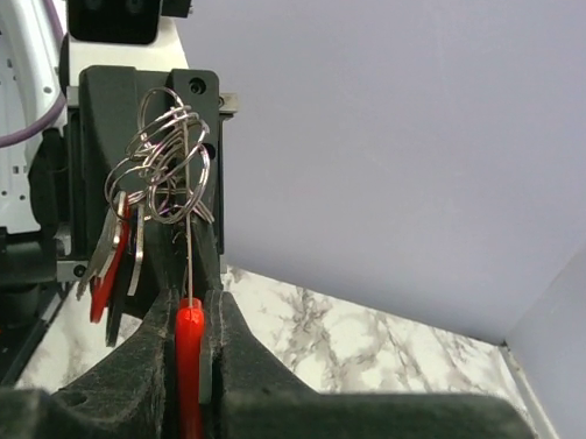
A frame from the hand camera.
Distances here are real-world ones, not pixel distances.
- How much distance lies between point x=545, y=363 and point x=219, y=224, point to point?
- 794 millimeters
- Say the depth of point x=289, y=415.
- 33 millimeters
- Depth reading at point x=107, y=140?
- 194 millimeters
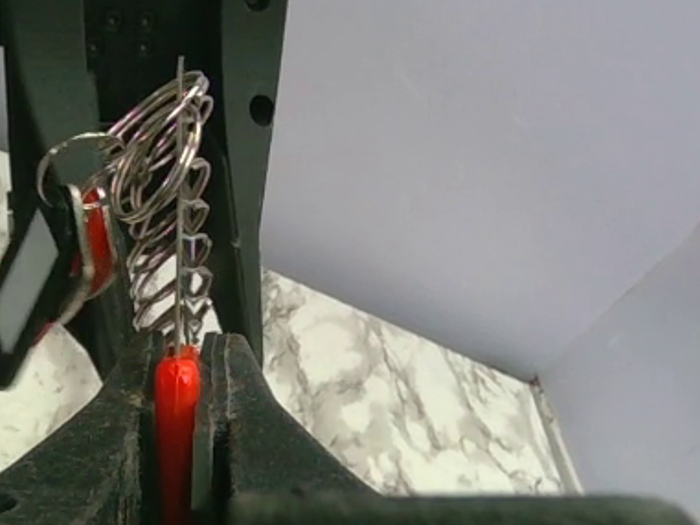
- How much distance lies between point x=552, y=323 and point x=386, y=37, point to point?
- 419 millimeters
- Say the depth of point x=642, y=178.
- 877 millimeters
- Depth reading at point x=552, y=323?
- 991 millimeters
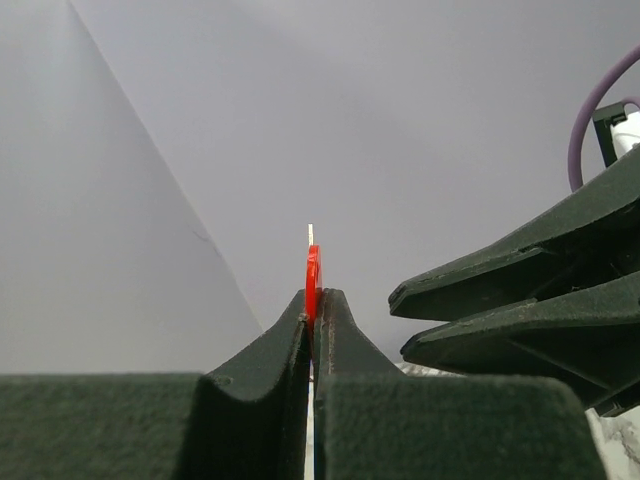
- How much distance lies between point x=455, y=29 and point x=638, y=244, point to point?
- 597 millimeters
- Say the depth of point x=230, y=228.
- 966 millimeters
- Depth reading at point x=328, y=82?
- 755 millimeters
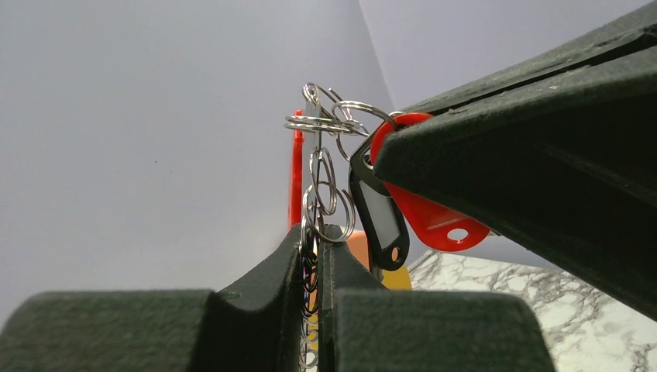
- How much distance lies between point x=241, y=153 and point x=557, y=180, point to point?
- 661 millimeters
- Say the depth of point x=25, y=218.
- 508 millimeters
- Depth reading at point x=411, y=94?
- 892 millimeters
